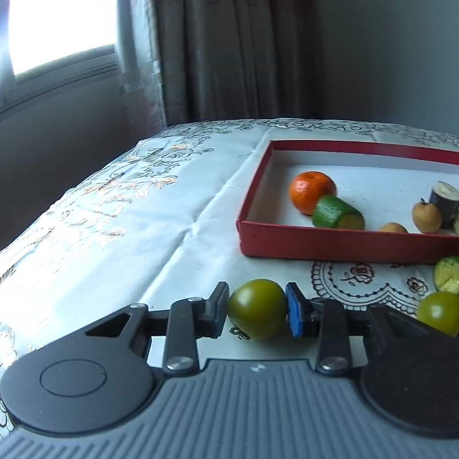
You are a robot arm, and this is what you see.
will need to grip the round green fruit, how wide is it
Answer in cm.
3.2 cm
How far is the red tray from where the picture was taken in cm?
17.7 cm
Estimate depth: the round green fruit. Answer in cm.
12.6 cm
